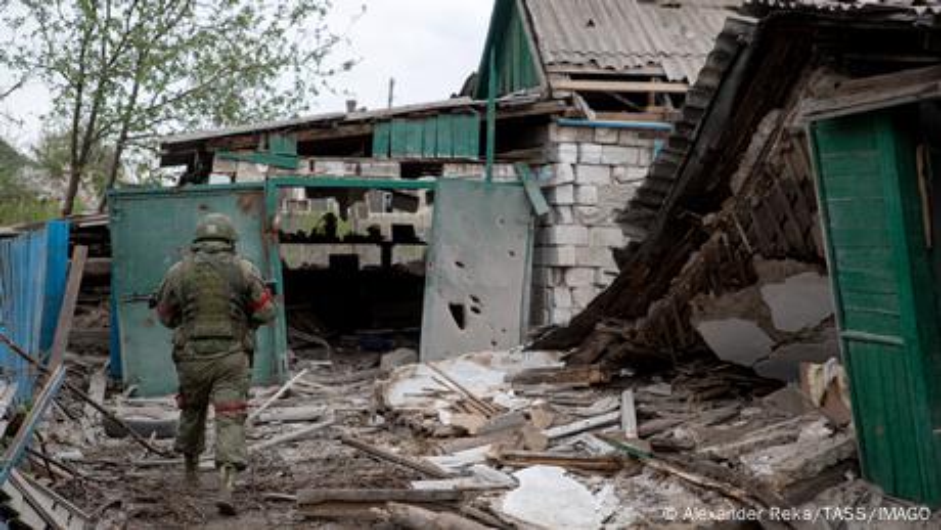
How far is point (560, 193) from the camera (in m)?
12.574
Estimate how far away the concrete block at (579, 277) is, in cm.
1260.2
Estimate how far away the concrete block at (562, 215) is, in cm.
1260.2
